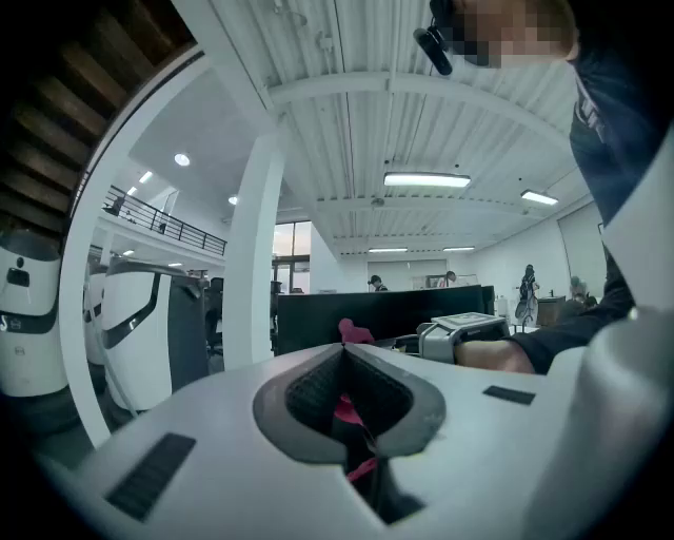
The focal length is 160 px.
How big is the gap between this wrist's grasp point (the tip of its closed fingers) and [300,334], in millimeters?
149

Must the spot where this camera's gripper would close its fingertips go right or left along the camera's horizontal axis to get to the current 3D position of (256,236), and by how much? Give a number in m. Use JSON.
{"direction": "left", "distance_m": 0.568}

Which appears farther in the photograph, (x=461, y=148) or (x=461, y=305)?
(x=461, y=148)

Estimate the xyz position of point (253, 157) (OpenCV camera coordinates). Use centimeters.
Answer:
(-77.5, -96.4, 113.4)

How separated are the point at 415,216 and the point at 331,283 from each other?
13.173 feet

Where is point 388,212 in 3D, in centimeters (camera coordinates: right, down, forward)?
(101.6, -118.4, 328.0)

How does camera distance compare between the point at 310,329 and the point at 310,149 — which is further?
the point at 310,149

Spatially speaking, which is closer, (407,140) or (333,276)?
(407,140)

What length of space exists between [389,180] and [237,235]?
179.4cm

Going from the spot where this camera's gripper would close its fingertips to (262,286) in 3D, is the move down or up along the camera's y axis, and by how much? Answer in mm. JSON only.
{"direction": "down", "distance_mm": 80}

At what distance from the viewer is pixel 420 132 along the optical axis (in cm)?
139.4

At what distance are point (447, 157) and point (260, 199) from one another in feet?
7.811

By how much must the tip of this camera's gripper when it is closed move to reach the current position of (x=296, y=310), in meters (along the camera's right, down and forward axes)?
(-0.077, 0.014, 0.126)

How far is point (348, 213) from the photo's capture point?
129.99 inches

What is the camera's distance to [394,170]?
2.062 m

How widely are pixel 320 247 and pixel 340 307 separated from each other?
649.6 centimetres

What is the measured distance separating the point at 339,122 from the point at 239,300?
75.31 inches

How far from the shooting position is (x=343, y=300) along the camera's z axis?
0.237 meters

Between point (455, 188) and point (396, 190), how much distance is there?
43.47 inches

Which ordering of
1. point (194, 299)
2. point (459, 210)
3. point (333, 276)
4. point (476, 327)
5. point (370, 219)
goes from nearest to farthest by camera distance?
1. point (476, 327)
2. point (194, 299)
3. point (459, 210)
4. point (370, 219)
5. point (333, 276)

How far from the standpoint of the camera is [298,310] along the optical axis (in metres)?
0.236

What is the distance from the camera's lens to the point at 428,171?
2.014 metres

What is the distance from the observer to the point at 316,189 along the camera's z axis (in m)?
2.500

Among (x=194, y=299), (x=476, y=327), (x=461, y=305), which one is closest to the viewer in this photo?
(x=476, y=327)

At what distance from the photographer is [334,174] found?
2.181m

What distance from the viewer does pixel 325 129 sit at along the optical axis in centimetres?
142.6

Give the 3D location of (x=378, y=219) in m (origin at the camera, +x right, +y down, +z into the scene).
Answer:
(0.879, -1.109, 3.607)
